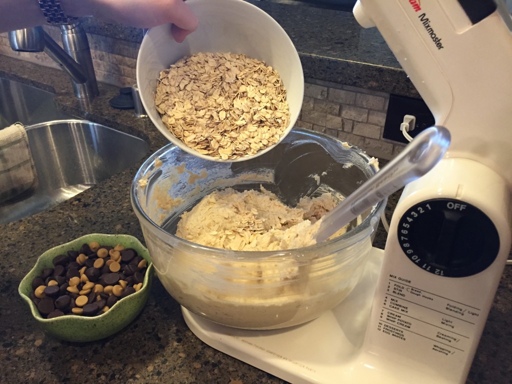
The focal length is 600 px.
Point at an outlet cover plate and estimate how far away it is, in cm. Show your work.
Position in the image: (400, 112)
Endpoints: (382, 132), (427, 106)
Span in pixels = sqrt((427 - 382)^2 + (132 - 106)^2) = 52 px
Real span: about 6.9 cm
Depth = focal length * real span / span in pixels = 600 * 6.9 / 52 = 79.6 cm
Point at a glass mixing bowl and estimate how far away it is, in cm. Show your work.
Position in the image: (256, 270)
Endpoints: (143, 233), (375, 229)
Span in pixels = sqrt((375 - 143)^2 + (233 - 229)^2) = 232 px
Real span: about 21.7 cm
Depth = focal length * real span / span in pixels = 600 * 21.7 / 232 = 56.1 cm
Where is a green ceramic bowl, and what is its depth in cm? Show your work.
Position in the image: (93, 322)
Endpoints: (36, 319), (152, 266)
Span in pixels = sqrt((152 - 36)^2 + (319 - 266)^2) = 128 px
Real span: about 12.0 cm
Depth = focal length * real span / span in pixels = 600 * 12.0 / 128 = 56.2 cm
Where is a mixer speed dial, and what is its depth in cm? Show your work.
Position in the image: (448, 237)
Endpoints: (399, 226), (498, 250)
Span in pixels = sqrt((498 - 399)^2 + (250 - 226)^2) = 102 px
Real span: about 7.8 cm
Depth = focal length * real span / span in pixels = 600 * 7.8 / 102 = 45.9 cm
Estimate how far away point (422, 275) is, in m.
0.479
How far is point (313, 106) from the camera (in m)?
0.897
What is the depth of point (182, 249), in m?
0.528
